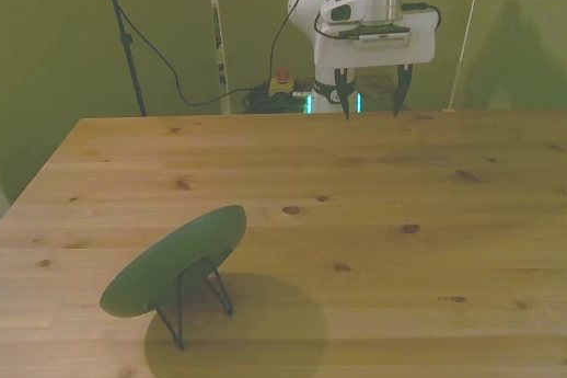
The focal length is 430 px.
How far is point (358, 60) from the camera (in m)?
0.705
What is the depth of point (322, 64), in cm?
70.8
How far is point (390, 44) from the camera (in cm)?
69.2
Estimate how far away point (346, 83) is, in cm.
73.2
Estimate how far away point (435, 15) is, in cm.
68.4
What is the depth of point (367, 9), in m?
0.646
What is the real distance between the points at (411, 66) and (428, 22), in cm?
7.5
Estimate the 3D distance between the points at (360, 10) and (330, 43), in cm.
7.2
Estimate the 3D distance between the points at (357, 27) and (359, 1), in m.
0.042
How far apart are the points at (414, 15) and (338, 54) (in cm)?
13.3
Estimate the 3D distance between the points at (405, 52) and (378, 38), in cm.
5.1
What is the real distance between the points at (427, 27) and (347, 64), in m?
0.136
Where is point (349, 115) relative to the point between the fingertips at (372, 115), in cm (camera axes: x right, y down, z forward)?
-4.4, 0.1, -1.2
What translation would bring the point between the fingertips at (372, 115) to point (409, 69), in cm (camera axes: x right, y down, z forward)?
5.0, -7.4, -5.2
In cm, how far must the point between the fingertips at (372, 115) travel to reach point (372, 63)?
10.6
